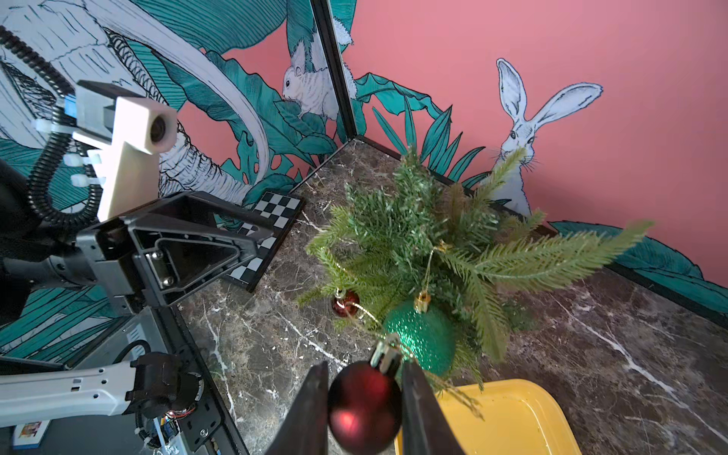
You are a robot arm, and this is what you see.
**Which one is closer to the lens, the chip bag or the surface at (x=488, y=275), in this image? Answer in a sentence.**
No chip bag in view, so I can't say.

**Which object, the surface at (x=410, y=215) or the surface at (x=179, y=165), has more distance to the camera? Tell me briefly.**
The surface at (x=179, y=165), by depth.

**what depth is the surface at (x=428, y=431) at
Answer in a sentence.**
It's about 6.3 cm away.

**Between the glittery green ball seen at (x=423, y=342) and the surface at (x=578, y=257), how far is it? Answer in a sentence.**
I get 11.5 cm.

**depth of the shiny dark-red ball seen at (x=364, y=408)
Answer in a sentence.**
That's 8.1 cm.

